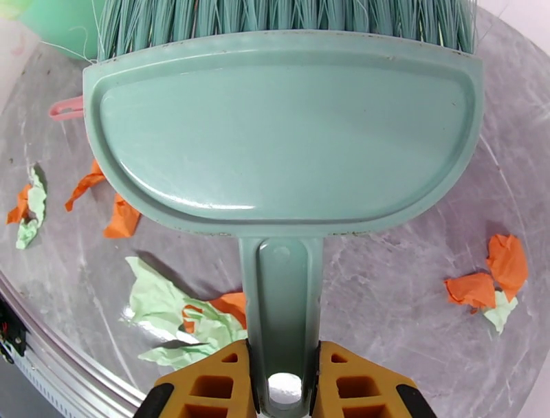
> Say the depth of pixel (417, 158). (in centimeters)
6.9 cm
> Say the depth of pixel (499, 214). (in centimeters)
25.6 cm
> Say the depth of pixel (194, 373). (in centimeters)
6.8 cm
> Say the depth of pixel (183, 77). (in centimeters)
6.5 cm
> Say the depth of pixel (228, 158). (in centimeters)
7.1 cm
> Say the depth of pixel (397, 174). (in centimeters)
7.1 cm
